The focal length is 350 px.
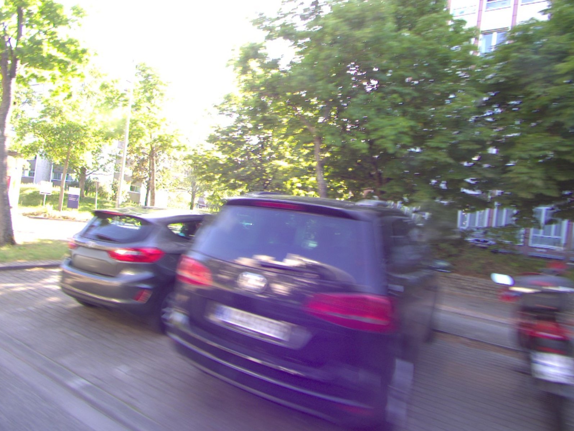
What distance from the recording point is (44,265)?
658 cm

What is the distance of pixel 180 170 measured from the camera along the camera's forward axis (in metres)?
45.1

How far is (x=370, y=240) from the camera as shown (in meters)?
2.37

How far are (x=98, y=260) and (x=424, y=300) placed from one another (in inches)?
138

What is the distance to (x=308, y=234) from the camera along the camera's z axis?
7.64 feet

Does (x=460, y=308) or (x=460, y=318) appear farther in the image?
(x=460, y=308)

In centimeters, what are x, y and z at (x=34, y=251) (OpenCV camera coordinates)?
(-569, 78, 765)

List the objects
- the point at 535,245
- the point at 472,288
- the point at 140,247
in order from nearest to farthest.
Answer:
the point at 140,247, the point at 472,288, the point at 535,245

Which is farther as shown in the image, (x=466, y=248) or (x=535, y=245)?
(x=535, y=245)

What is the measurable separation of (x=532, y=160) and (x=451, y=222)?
15.9m

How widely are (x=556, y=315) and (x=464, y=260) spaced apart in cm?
940

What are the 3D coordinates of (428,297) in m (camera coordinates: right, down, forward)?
(1.35, 0.76, 3.45)

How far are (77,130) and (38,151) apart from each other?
3558 mm

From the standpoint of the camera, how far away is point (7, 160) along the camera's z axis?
8.04 metres

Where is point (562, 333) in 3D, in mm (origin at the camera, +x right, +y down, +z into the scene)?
(2232, 921, 2988)

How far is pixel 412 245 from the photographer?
10.5 feet

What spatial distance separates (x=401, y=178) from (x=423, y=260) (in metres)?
8.09

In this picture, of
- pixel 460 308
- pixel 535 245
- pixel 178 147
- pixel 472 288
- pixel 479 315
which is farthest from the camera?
pixel 535 245

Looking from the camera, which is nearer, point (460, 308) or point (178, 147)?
point (460, 308)

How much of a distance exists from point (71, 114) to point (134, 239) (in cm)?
2713

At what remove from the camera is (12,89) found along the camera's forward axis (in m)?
7.97

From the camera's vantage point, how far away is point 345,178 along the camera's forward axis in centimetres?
1364

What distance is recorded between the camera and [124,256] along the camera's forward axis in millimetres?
3918
